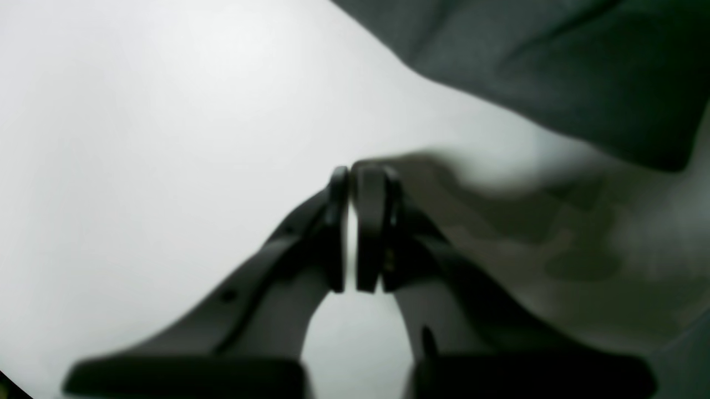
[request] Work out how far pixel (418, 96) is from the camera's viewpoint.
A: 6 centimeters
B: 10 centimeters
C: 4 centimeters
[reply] B
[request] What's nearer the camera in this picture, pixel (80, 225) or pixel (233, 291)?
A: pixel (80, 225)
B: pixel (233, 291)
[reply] B
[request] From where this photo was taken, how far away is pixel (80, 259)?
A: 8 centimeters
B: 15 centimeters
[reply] B
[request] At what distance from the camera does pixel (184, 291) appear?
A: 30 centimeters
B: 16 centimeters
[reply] B
